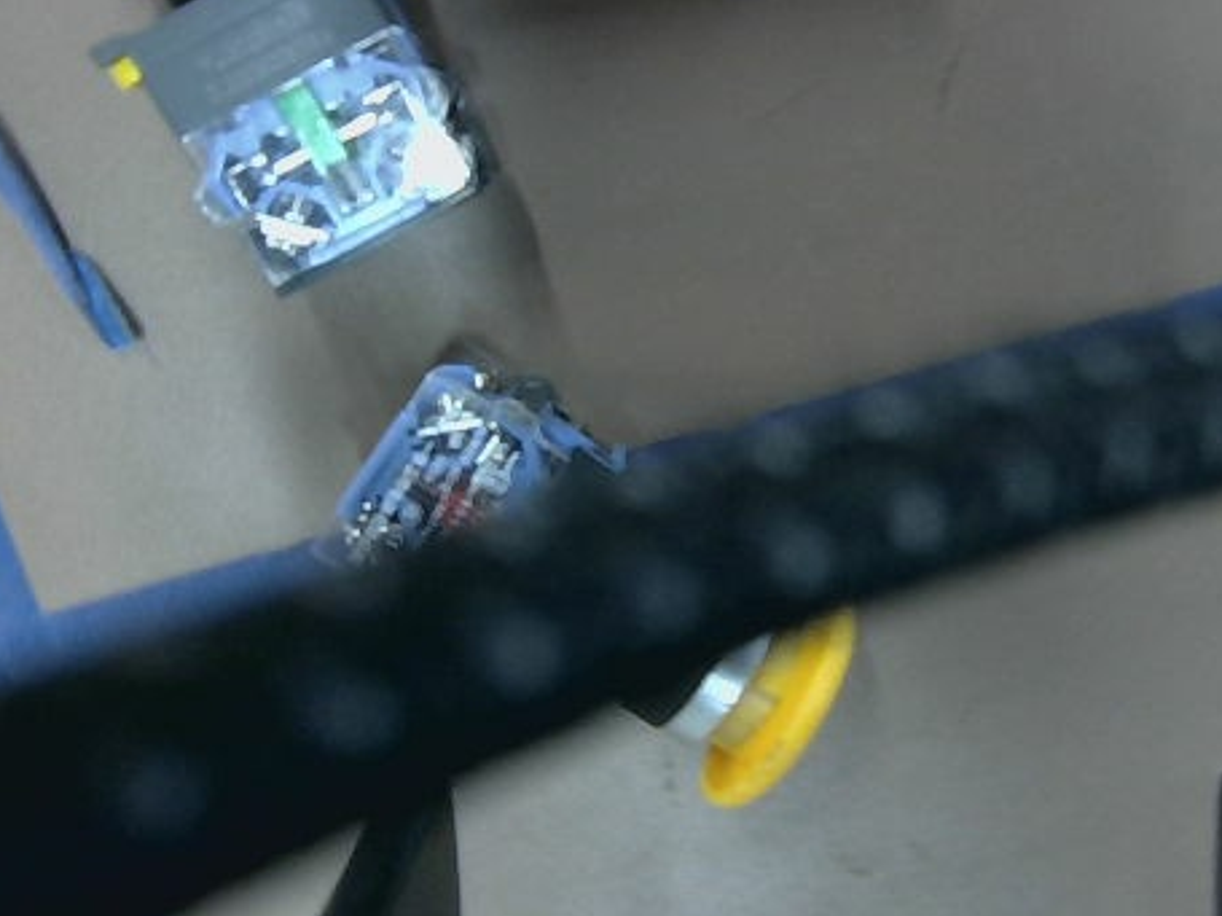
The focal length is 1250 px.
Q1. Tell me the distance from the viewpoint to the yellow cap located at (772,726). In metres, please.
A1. 0.184

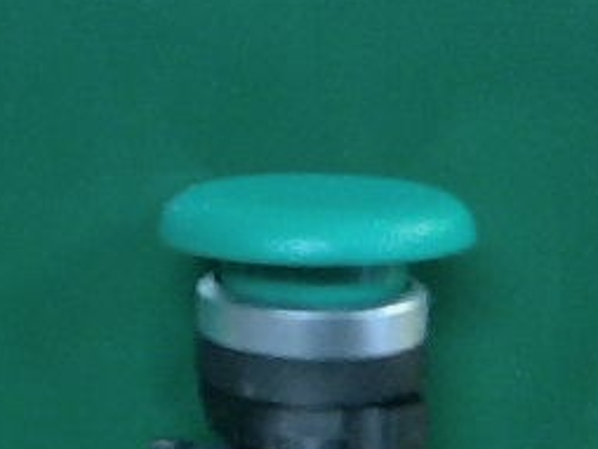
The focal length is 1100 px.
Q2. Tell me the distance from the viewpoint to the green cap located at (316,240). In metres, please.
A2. 0.132

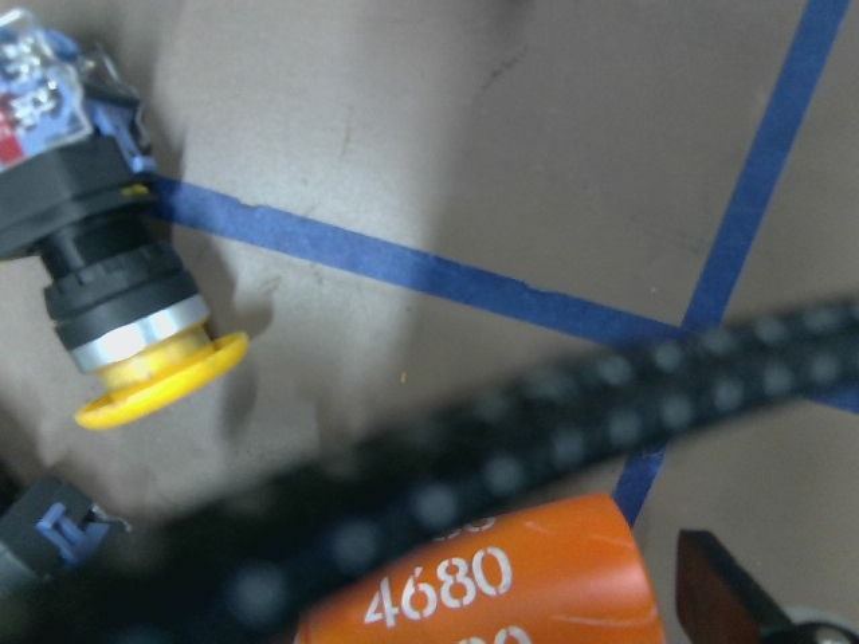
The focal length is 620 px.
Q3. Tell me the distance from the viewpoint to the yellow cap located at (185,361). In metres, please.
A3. 0.129

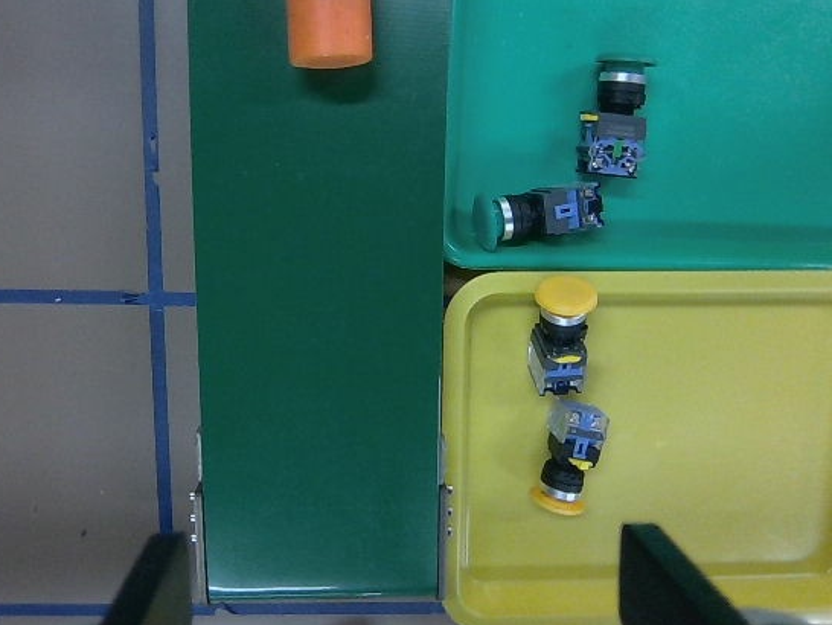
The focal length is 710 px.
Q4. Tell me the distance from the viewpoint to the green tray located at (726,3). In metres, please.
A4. 0.470

